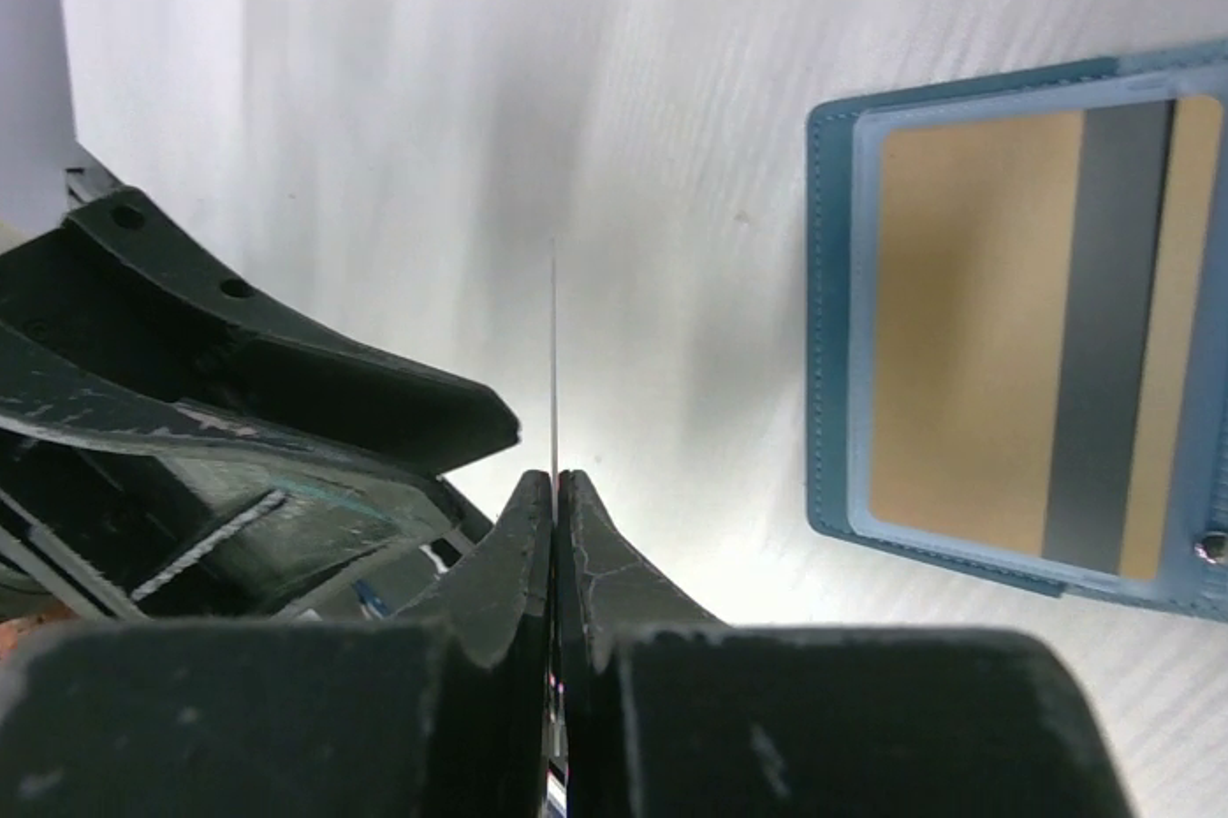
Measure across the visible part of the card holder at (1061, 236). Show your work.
True size ≈ 10.5 cm
Opposite edges: (1059, 67), (1059, 593)
Size in the image = 593 - 67 = 526 px
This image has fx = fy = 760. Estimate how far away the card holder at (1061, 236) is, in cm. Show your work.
Depth = focal length * true size / size in the image = 760 * 10.5 / 526 = 15.2 cm
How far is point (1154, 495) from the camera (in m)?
0.137
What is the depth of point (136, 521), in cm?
16.9
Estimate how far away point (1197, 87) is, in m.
0.125
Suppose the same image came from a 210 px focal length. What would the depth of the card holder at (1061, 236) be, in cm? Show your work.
Depth = focal length * true size / size in the image = 210 * 10.5 / 526 = 4.2 cm
